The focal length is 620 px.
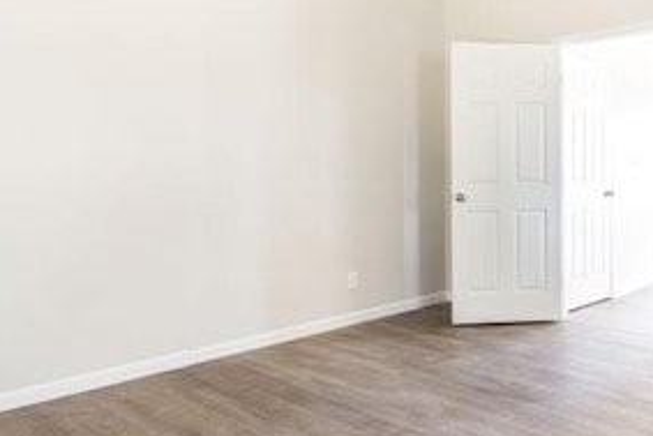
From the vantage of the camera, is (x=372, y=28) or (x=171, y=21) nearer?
(x=171, y=21)

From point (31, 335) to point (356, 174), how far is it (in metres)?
2.29

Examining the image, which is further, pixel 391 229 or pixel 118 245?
pixel 391 229

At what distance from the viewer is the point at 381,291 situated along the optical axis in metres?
4.94

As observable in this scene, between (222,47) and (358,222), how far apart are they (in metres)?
1.62

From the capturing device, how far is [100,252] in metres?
3.67

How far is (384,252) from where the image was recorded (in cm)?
493

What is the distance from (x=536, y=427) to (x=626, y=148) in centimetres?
389

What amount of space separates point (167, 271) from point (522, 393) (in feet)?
7.08

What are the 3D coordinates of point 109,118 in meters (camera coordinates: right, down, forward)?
(-1.14, -0.56, 3.65)

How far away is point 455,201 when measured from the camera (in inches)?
179

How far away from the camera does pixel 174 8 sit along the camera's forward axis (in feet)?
12.5

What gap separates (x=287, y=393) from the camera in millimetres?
3414

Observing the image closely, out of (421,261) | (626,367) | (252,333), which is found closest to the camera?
(626,367)

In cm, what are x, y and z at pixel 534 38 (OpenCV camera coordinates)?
(164, -141, 453)

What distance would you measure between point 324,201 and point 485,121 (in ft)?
4.41

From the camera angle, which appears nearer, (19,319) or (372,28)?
(19,319)

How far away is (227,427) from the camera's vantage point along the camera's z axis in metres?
3.03

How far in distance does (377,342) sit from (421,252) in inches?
46.7

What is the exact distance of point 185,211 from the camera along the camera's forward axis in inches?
155

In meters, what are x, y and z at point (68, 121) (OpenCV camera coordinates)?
(-1.31, -0.53, 3.52)

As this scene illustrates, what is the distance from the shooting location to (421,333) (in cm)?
440

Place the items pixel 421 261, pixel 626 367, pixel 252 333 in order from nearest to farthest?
pixel 626 367 < pixel 252 333 < pixel 421 261
